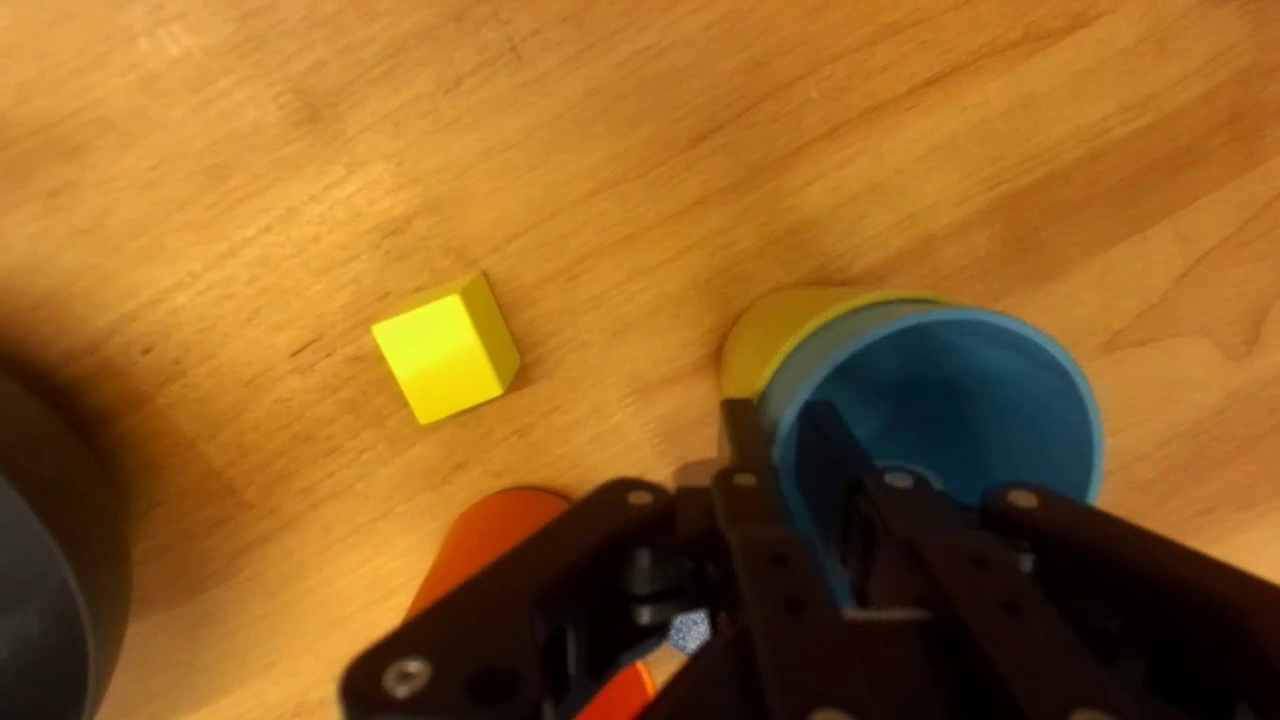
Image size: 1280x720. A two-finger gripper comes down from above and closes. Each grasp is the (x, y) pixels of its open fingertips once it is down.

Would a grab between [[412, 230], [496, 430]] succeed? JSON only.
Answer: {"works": true}

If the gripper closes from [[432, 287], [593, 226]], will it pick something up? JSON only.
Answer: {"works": false, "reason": "finger_hits_object"}

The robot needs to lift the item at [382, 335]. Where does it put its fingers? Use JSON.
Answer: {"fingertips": [[374, 366], [532, 307]]}

